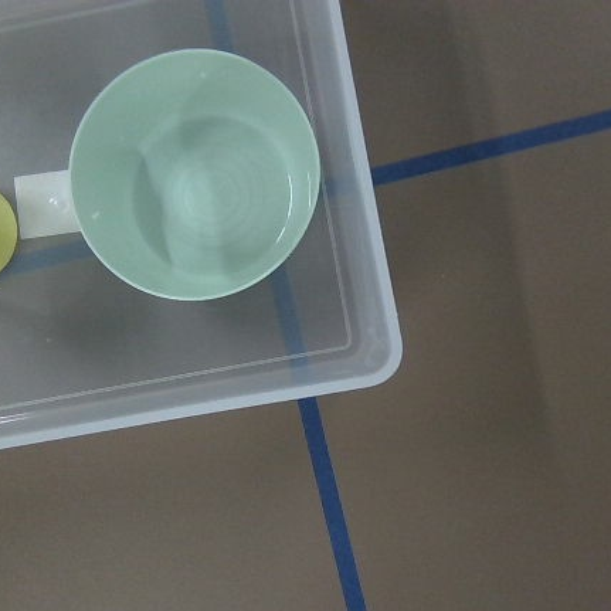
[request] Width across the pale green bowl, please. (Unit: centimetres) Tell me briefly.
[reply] Roughly 12.0 cm.
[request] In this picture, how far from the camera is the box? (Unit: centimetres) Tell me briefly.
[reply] Around 35.1 cm.
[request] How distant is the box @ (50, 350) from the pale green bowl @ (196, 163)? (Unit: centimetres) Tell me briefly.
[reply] approx 12.6 cm
